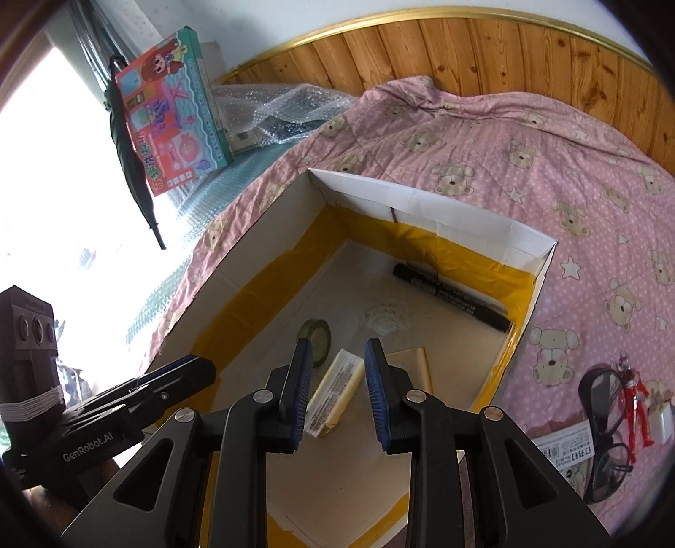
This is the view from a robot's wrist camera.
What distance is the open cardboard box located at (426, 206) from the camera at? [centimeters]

Maybe 17.4cm.

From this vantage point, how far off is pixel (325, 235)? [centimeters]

Roughly 29.3cm from the viewpoint.

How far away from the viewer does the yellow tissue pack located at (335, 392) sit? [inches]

The depth is 7.4in.

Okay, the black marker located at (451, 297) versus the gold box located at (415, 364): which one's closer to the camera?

the gold box

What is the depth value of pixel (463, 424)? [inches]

2.5in from the camera.

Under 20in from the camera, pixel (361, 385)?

yes

